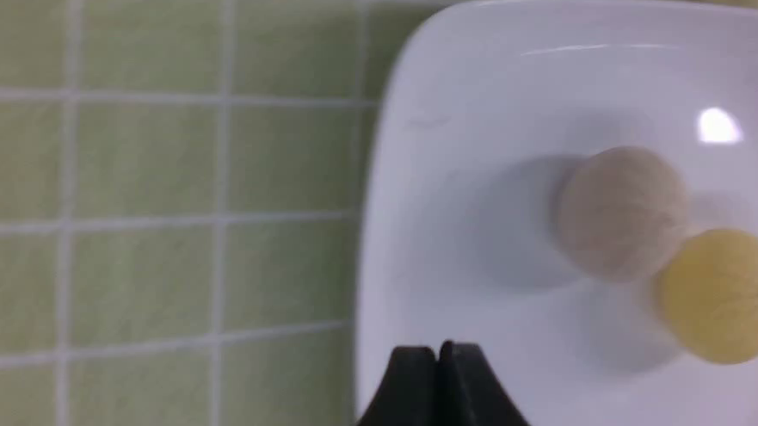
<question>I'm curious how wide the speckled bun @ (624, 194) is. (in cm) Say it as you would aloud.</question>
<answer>Five centimetres.</answer>
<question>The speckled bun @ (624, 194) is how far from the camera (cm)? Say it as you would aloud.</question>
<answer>Twenty-nine centimetres.</answer>
